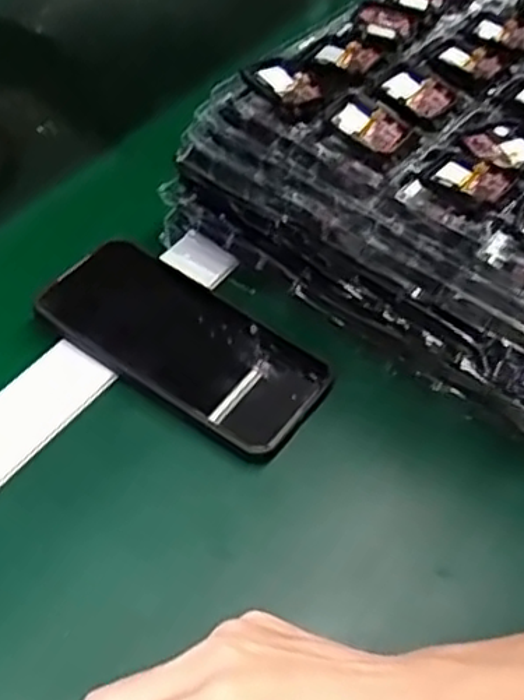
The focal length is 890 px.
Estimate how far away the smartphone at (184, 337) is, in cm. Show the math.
Edge pixels: (67, 270), (303, 422)
Physical size parallel to the image plane ≈ 15.6 cm
Size in pixels = √((303 - 67)² + (422 - 270)²) = 281 px
Distance from the camera = focal length × physical size / size in pixels = 890 × 15.6 / 281 = 49.4 cm
